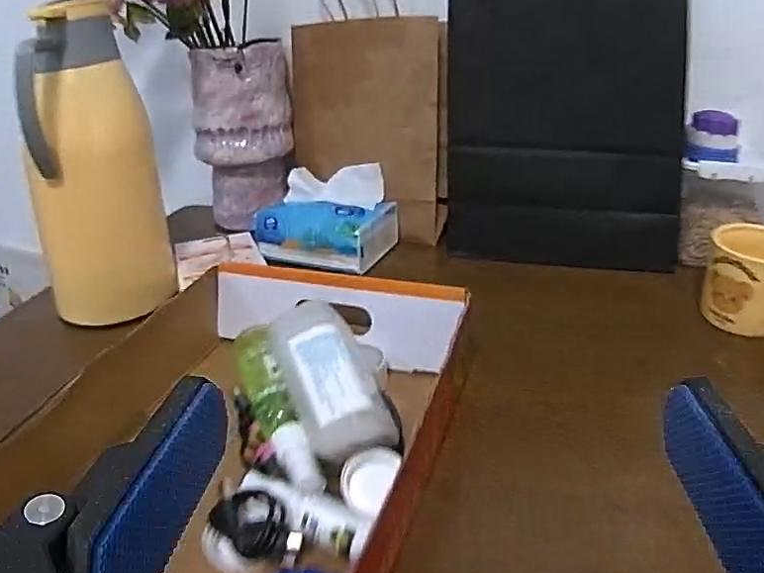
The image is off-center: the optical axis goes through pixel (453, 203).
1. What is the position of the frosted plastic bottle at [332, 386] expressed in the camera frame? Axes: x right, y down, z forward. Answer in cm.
-5.9, 9.1, 30.6
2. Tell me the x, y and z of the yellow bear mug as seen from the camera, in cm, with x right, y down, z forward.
26.6, 4.5, 46.5
